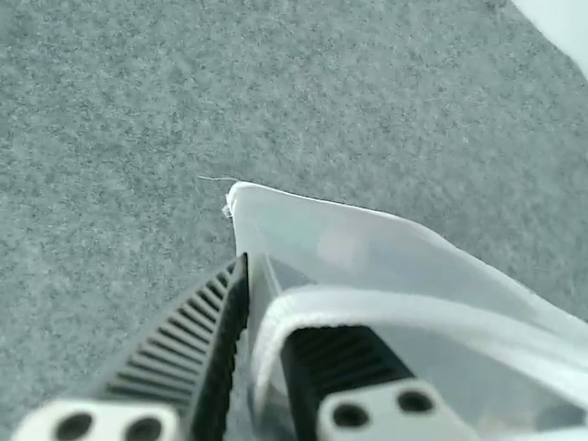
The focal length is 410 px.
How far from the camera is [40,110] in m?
0.292

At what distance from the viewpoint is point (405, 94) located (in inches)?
13.99

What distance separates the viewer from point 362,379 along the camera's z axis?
8.4 cm

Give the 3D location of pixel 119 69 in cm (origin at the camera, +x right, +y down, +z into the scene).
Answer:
(-13.0, -11.7, 31.1)

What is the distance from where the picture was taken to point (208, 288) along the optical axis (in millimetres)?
117

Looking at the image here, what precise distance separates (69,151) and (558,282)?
0.389m

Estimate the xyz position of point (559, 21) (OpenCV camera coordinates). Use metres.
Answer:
(0.248, -0.191, 0.387)

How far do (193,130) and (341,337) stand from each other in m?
0.250

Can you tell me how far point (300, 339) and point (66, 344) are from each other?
21.7 cm

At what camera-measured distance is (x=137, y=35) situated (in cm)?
32.0

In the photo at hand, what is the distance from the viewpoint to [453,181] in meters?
0.345

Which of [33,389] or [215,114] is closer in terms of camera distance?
[33,389]

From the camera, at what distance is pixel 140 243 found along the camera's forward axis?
0.282 meters

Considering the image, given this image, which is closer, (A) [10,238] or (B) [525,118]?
(A) [10,238]

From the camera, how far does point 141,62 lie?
0.315 metres

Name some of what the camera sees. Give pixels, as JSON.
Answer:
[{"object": "translucent white pouch", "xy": [386, 257]}]

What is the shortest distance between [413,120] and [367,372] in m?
0.304
